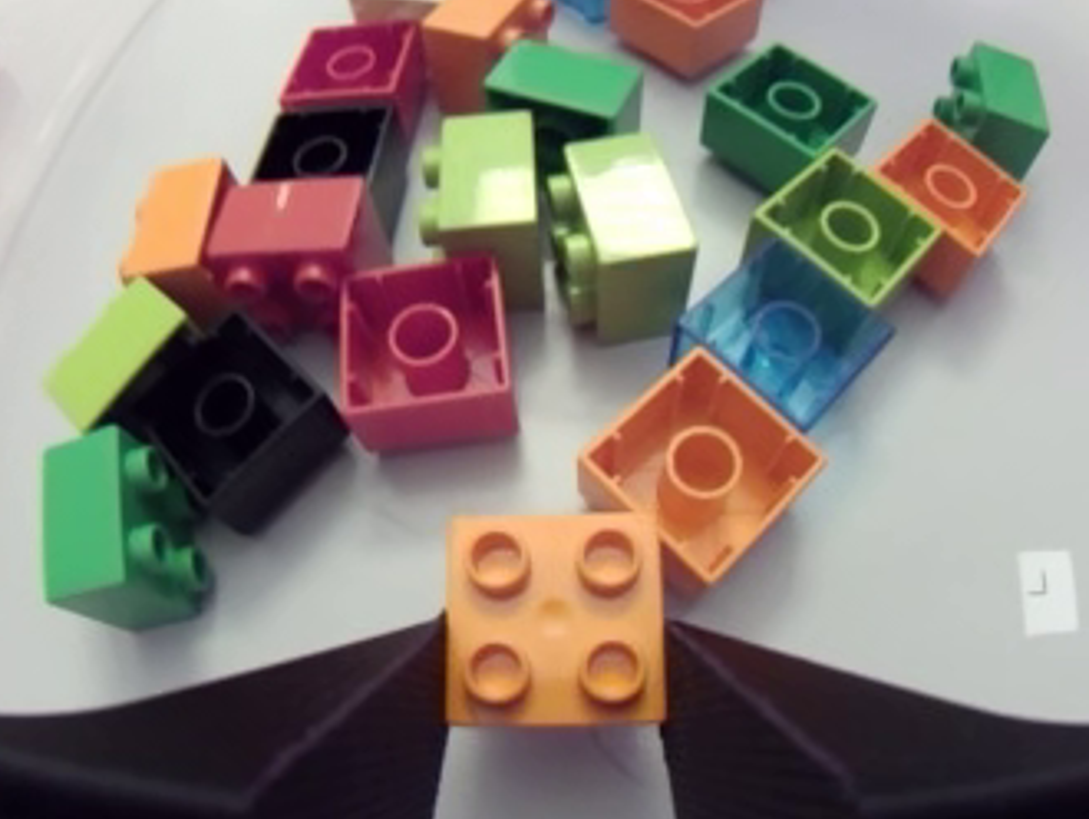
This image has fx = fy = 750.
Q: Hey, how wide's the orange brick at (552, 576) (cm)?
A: 3.0
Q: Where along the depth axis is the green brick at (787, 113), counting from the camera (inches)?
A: 6.3
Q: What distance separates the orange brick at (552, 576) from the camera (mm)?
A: 106
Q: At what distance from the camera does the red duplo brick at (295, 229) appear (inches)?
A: 5.5
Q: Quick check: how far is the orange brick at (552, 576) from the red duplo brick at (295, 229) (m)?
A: 0.087
